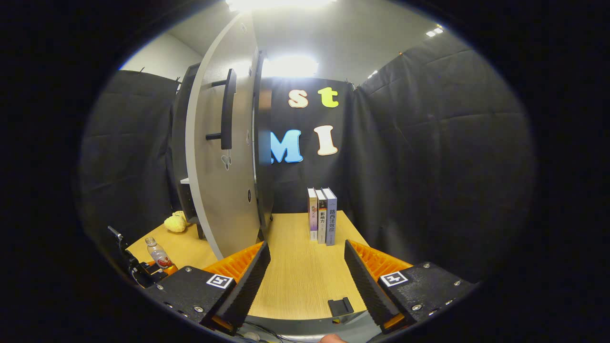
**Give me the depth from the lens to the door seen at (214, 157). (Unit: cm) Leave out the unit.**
20.3

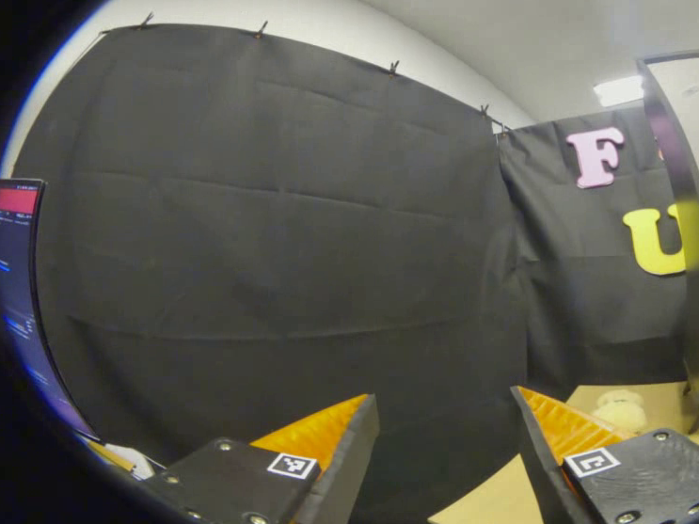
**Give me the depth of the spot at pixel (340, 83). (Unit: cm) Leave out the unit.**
94.8

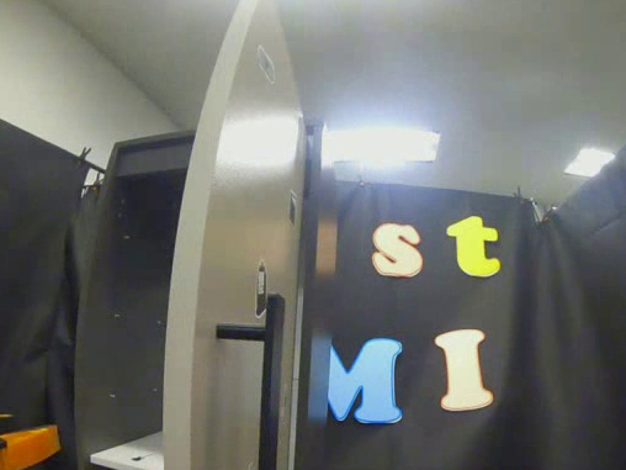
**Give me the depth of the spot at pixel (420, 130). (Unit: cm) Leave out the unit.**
271.2

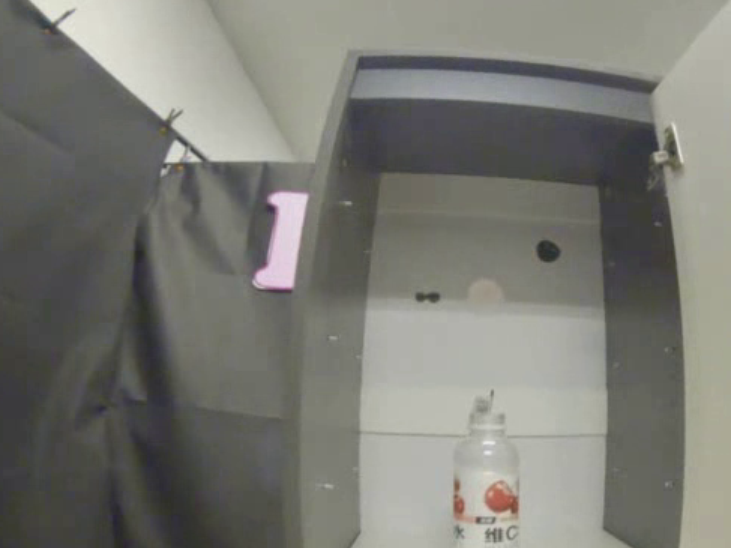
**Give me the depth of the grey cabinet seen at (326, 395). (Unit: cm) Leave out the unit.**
48.5

